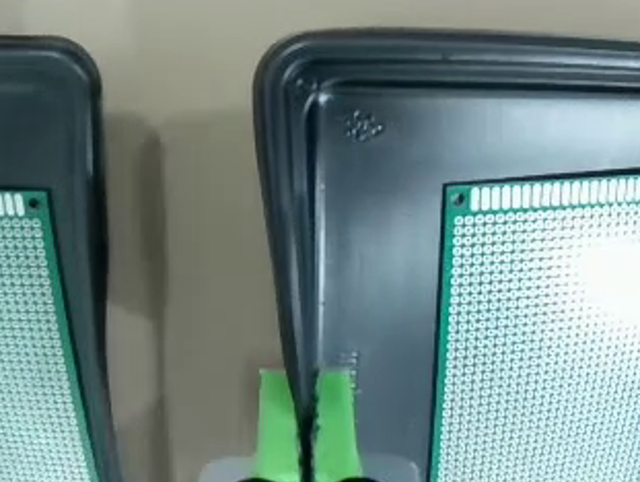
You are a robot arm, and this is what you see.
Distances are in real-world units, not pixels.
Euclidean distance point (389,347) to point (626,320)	5.9 centimeters
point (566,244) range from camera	16.2 centimeters
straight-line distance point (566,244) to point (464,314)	2.8 centimeters
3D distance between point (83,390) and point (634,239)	14.2 centimeters
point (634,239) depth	16.3 centimeters
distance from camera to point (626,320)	17.2 centimeters
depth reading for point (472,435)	18.4 centimeters
